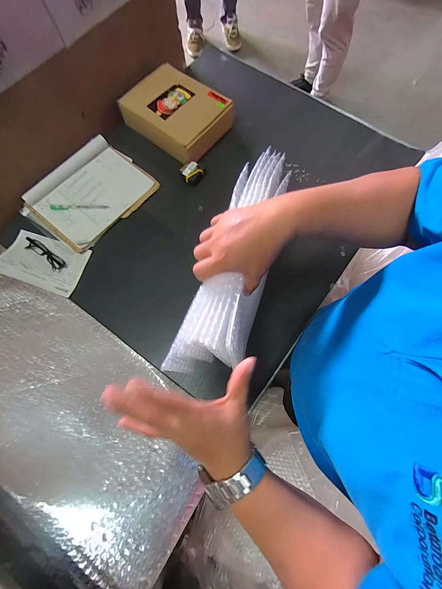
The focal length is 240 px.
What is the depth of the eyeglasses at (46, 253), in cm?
64.3
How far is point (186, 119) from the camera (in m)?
0.680
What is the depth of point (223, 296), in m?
0.306
